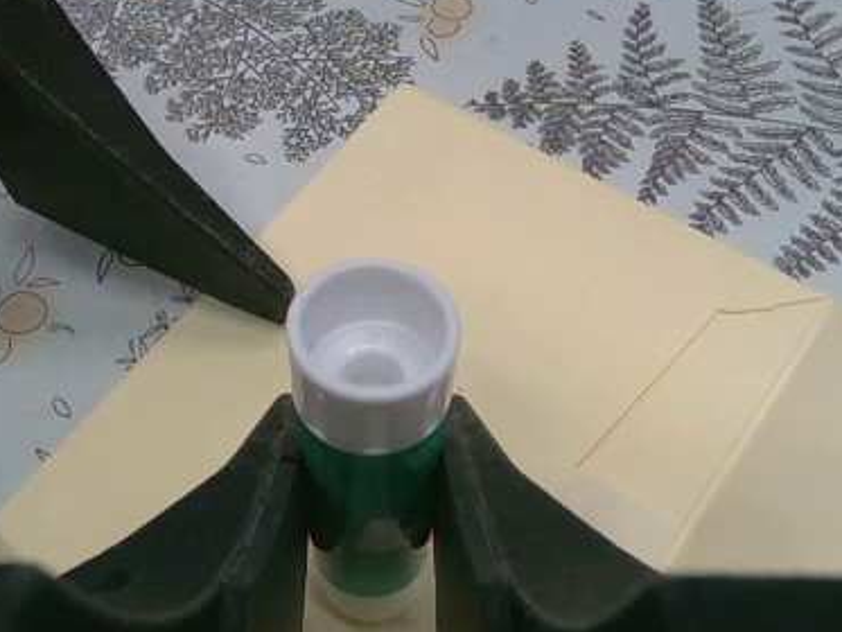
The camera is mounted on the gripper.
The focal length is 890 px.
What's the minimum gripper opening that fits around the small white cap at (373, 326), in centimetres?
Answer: 1.8 cm.
